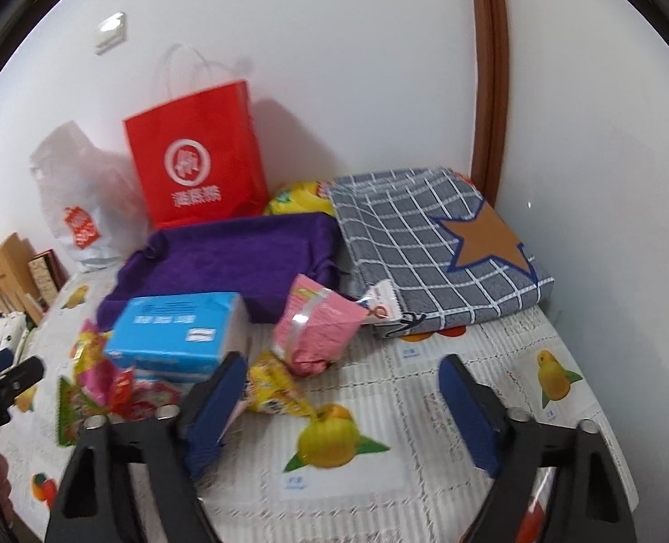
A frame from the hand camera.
* **the surface at (208, 312) distance from viewpoint:** 9.9 inches
* **the surface at (504, 154) behind the surface at (181, 422) (depth):** 16.1 inches
* **direct distance the surface at (504, 154)–the surface at (208, 312):** 23.9 inches
* **camera range to the surface at (446, 77):** 17.2 inches
* **viewer distance to the surface at (554, 229):** 14.6 inches
* **est. distance the surface at (446, 77) to the surface at (554, 229):** 14.4 inches
* **the surface at (341, 83) depth from viewpoint:** 17.6 inches
* **measured depth of the surface at (162, 230):** 18.1 inches
